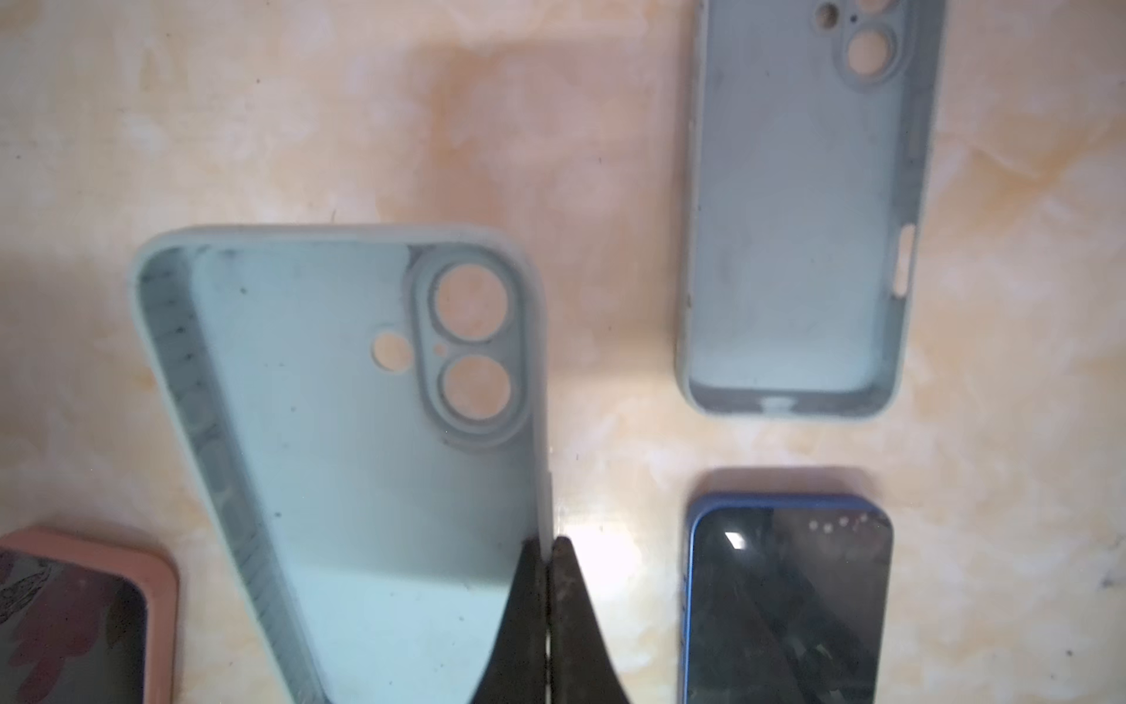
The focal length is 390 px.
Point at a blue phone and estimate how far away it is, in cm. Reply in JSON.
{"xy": [787, 570], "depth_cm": 14.4}
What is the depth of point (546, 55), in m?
0.135
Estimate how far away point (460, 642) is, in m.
0.110
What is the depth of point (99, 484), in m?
0.160
